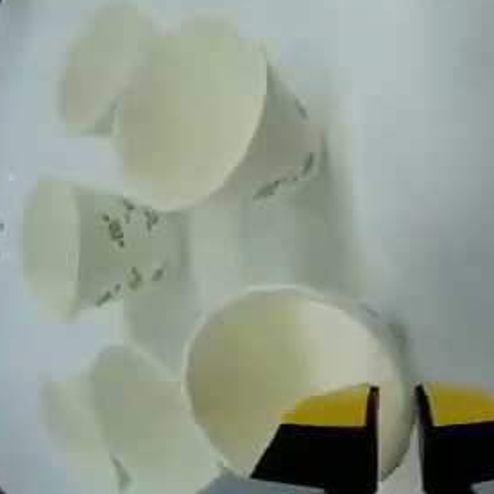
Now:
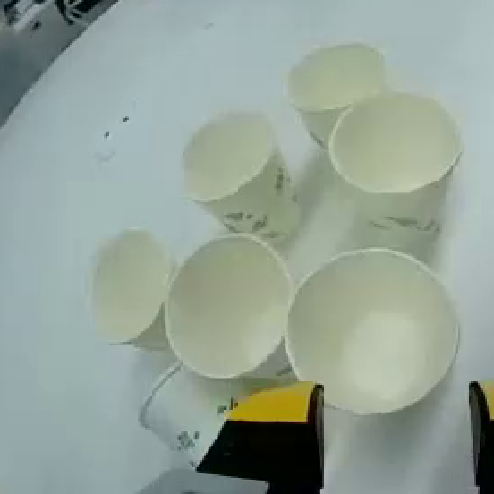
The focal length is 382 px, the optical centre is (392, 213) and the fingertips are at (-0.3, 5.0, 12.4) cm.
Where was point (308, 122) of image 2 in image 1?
[102, 139]
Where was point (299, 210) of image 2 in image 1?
[170, 225]
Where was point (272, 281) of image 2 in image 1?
[161, 389]
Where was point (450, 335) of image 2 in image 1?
[376, 338]
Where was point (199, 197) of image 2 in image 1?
[57, 312]
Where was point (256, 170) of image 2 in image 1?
[77, 252]
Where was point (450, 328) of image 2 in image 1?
[371, 333]
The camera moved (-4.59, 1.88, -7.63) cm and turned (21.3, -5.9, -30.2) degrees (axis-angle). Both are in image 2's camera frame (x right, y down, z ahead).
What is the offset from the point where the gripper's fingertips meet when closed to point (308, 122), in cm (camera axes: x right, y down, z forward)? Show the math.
Match in image 1: (102, 139)
Lens distortion: too large to triangulate
Depth ≈ 24.8 cm
Right of the camera ≈ -5.6 cm
Down from the camera ≈ -6.1 cm
From the fingertips = (right, down, depth) - fingertips = (-5.6, -6.1, 24.8) - (-0.3, 5.0, 12.4) = (-5.3, -11.1, 12.4) cm
If I closed now, would that point be between the fingertips? no
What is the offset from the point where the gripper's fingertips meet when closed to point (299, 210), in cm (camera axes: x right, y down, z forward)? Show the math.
Match in image 1: (170, 225)
Lens distortion: too large to triangulate
Depth ≈ 28.2 cm
Right of the camera ≈ -7.0 cm
Down from the camera ≈ -0.3 cm
From the fingertips = (right, down, depth) - fingertips = (-7.0, -0.3, 28.2) - (-0.3, 5.0, 12.4) = (-6.7, -5.3, 15.8) cm
If I closed now, would that point be between the fingertips? no
